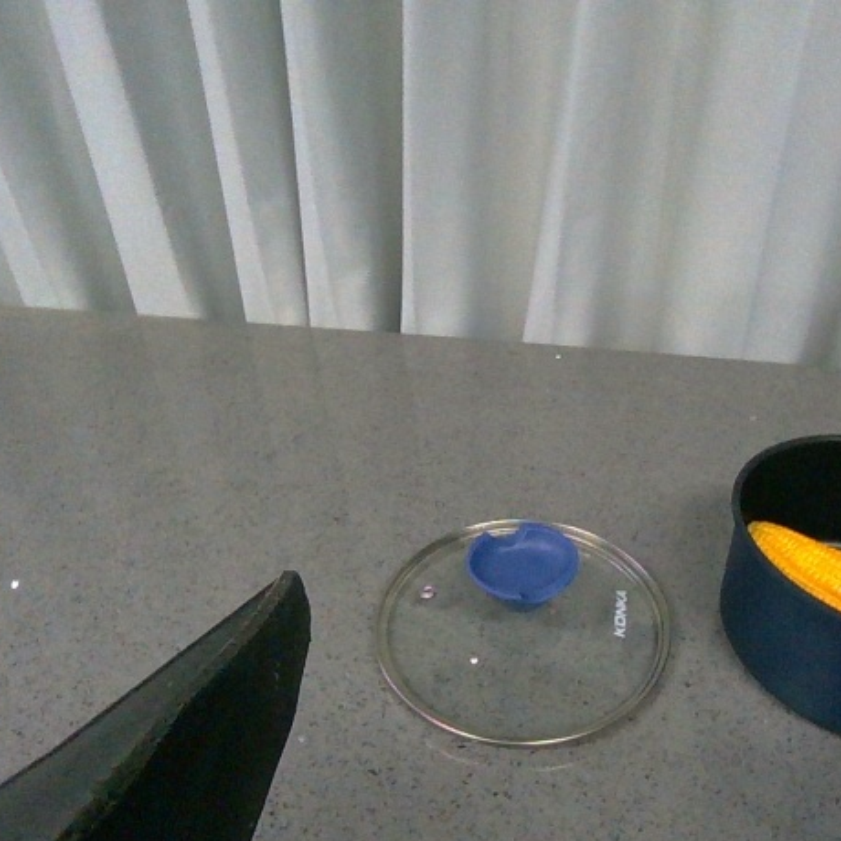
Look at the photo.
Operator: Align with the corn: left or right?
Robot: Right
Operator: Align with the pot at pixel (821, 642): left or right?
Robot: Right
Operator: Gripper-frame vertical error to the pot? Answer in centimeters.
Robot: Down: 18.0 cm
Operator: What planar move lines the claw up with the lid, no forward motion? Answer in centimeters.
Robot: Left: 0.8 cm; down: 23.3 cm
